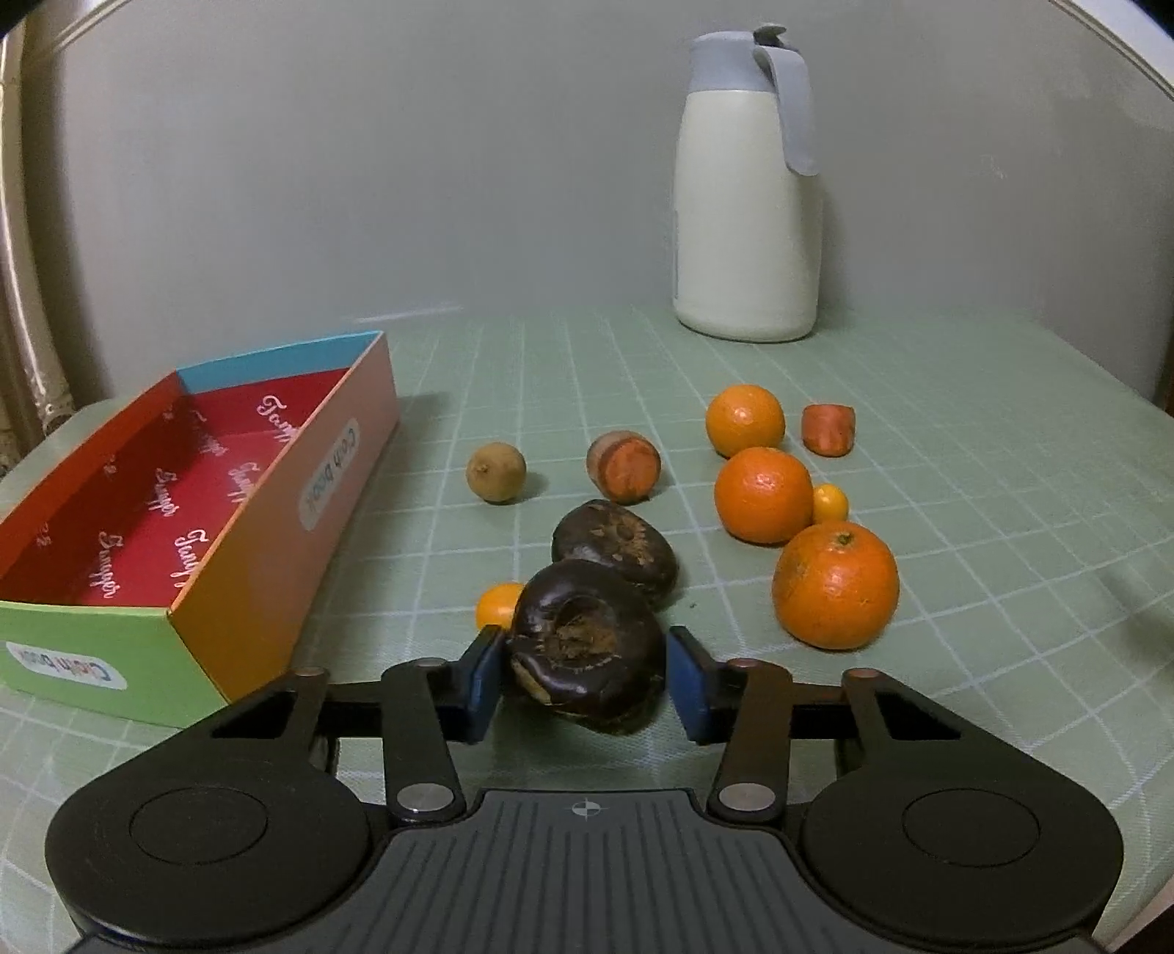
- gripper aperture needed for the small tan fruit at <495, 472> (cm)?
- 2.6 cm.
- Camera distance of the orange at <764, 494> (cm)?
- 19.7 cm.
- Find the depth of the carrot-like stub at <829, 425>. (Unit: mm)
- 265 mm.
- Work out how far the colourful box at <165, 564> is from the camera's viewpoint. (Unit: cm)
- 21.0 cm.
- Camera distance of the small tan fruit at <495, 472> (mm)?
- 232 mm.
